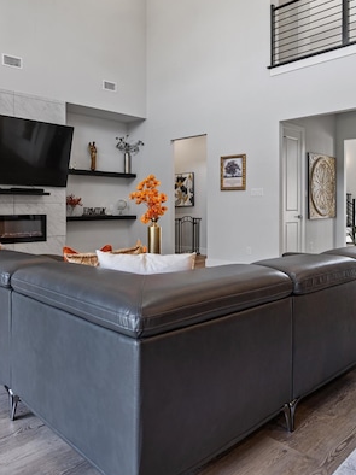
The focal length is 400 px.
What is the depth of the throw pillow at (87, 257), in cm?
223.6
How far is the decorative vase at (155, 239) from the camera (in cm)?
358.8
